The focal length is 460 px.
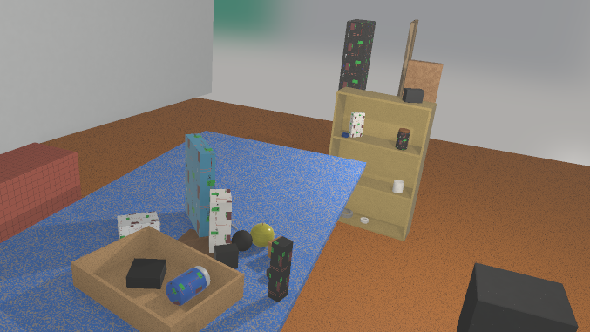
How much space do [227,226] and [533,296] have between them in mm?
1501

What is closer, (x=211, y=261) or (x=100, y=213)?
(x=211, y=261)

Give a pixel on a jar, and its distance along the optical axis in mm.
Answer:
(187, 285), 1173 mm

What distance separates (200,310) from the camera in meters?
1.09

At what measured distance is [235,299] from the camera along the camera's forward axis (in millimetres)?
1218

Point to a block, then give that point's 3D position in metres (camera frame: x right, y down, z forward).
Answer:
(227, 254), at (-0.199, 0.261, 1.332)

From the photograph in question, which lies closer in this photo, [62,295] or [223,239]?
[62,295]

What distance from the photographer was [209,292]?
1.25 m

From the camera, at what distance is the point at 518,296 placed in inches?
81.34

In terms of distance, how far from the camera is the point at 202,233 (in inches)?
59.07

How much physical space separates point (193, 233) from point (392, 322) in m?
1.39

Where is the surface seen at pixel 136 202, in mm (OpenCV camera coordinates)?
(-591, 137, 1685)

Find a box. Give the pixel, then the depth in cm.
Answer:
(146, 274), 123.5 cm

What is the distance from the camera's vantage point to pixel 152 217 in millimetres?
1461

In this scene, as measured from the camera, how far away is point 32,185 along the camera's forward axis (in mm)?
2340

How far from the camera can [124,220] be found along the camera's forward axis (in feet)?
4.69

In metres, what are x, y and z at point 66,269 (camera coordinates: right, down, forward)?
(-0.649, 0.295, 1.282)

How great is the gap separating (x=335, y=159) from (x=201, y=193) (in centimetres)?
98.4

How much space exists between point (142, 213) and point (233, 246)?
343mm

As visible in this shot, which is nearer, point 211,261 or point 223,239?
point 211,261
